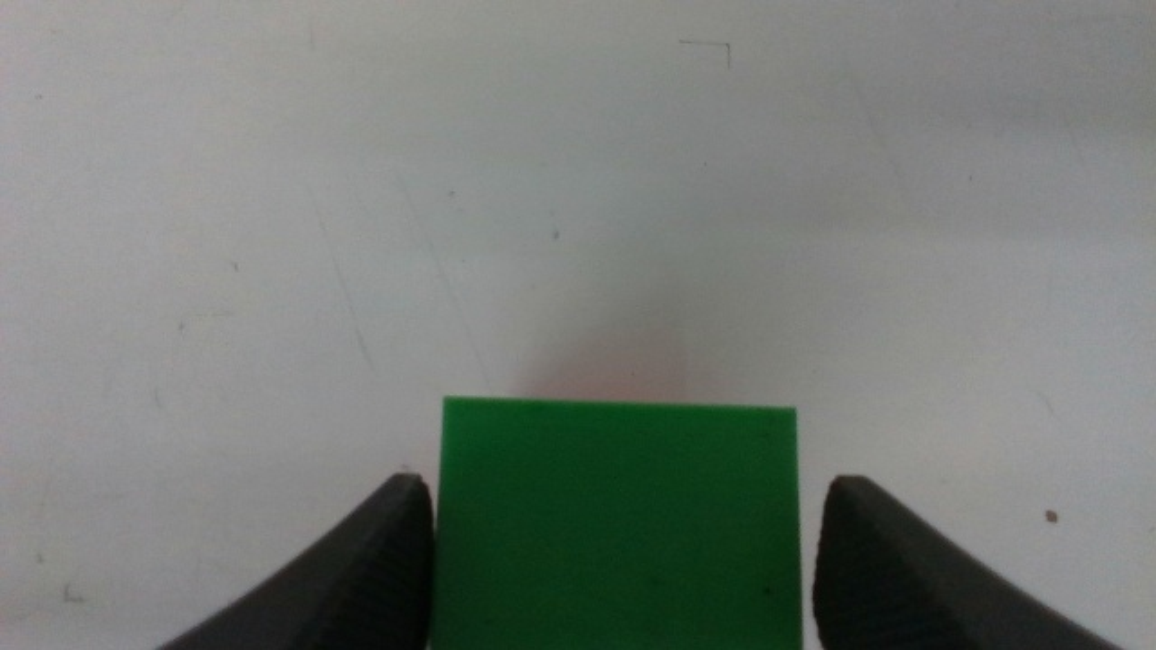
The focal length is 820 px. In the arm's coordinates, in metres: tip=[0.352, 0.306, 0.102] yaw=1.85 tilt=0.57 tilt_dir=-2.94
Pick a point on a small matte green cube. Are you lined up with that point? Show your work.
Small matte green cube: at (620, 504)
Going straight down, the gripper lands at: (624, 541)
Gap right in the image ~ -0.002 m
Gap up in the image ~ 0.006 m
Image right, in the arm's axes = (cos(yaw), sin(yaw)) = (cos(1.85), sin(1.85)) = (-0.276, 0.961)
Image up, in the arm's axes = (-sin(yaw), cos(yaw)) = (-0.961, -0.276)
Move = gap right * image right + gap up * image up = -0.002 * (-0.276, 0.961) + 0.006 * (-0.961, -0.276) = (-0.005, -0.004) m
Target = tip + move = (0.352, 0.306) + (-0.005, -0.004) = (0.347, 0.302) m
Distance to move = sqrt((-0.005)**2 + (-0.004)**2) = 0.006 m
Lined up (within 0.02 m)? 0.006 < 0.02, so yes
